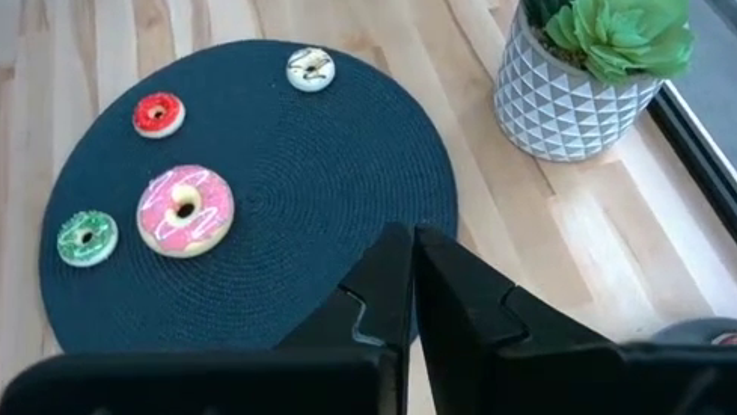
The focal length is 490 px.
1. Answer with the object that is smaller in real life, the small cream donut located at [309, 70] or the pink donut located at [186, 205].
small cream donut
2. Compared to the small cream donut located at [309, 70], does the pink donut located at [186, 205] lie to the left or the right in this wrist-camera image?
left
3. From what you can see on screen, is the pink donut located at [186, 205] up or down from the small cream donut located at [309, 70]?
down
